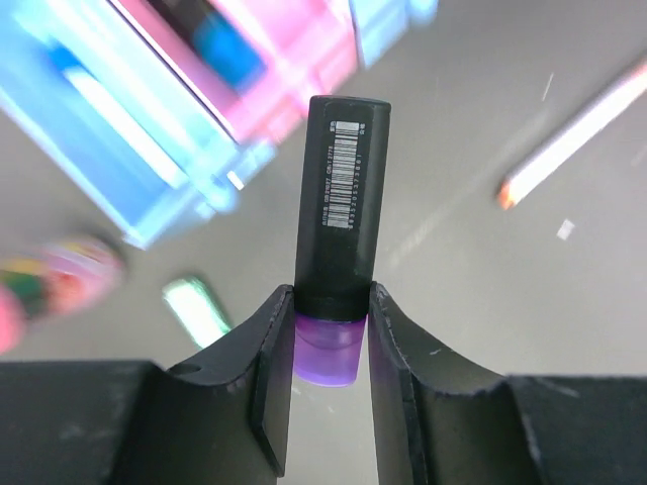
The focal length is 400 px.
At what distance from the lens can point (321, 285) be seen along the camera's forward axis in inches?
4.96

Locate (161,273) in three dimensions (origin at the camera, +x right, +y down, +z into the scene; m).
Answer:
(-0.120, 0.022, 0.282)

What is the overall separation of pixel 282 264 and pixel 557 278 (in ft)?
0.611

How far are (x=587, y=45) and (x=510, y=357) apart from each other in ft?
0.675

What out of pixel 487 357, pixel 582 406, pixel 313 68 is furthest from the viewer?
pixel 487 357

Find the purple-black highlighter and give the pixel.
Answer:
(343,193)

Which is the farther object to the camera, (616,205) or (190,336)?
(190,336)

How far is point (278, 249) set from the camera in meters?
0.273

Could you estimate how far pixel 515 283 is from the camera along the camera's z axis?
26.6 centimetres

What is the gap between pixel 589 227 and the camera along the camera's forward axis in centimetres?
25.6

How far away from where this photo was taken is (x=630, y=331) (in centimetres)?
26.7

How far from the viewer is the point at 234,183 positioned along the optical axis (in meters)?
0.245

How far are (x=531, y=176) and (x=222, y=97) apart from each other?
0.630 feet

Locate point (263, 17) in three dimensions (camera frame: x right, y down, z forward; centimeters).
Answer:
(-4.0, -13.8, 23.9)

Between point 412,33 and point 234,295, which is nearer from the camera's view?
point 412,33

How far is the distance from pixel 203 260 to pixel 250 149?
0.103 metres

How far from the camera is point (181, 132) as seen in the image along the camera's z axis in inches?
10.12

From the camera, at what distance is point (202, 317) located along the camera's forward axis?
0.894 ft
